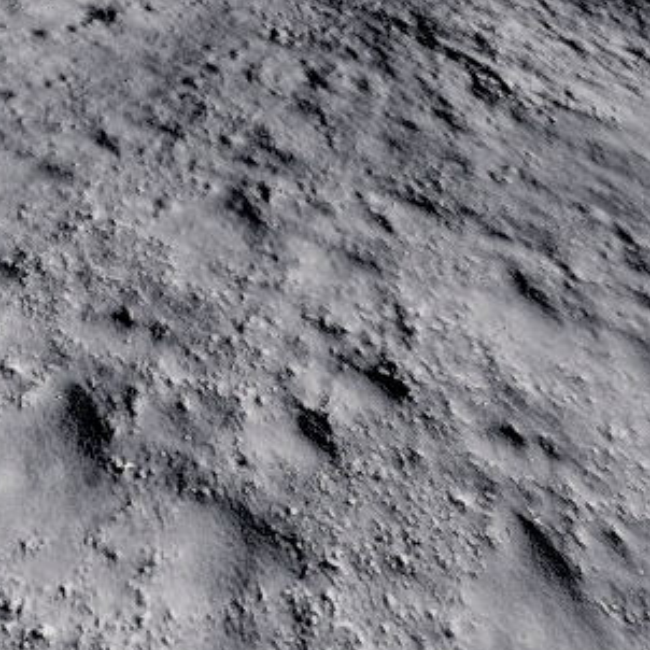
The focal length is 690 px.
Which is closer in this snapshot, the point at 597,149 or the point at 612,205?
the point at 612,205

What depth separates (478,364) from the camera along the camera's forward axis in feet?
26.3

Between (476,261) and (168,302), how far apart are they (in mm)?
4330

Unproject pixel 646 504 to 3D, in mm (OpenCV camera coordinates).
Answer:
(3201, 1722, 6909)

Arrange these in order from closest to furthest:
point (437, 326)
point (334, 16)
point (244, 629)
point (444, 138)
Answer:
point (244, 629)
point (437, 326)
point (444, 138)
point (334, 16)

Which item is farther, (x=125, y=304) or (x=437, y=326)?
(x=437, y=326)

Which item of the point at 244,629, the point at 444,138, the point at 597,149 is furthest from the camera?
the point at 597,149

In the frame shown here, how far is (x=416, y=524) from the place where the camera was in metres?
6.27

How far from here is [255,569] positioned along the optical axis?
5734 mm

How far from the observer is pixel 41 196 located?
885 cm

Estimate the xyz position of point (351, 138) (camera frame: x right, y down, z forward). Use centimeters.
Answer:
(51, -341, 1217)

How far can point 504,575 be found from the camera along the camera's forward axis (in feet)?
19.9

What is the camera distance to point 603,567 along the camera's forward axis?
20.7 feet

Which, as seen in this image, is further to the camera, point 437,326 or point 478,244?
point 478,244

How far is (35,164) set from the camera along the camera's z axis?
940cm

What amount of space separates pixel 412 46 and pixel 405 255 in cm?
1057

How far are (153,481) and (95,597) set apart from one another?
0.96 metres

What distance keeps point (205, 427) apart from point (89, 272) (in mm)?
2469

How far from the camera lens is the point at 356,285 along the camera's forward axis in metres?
8.74

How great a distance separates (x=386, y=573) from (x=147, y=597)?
5.74 feet

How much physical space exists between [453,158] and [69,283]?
24.1 ft

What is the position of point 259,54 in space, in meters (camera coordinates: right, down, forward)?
(-1.44, -6.01, 14.70)

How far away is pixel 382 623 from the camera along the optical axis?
18.3 feet
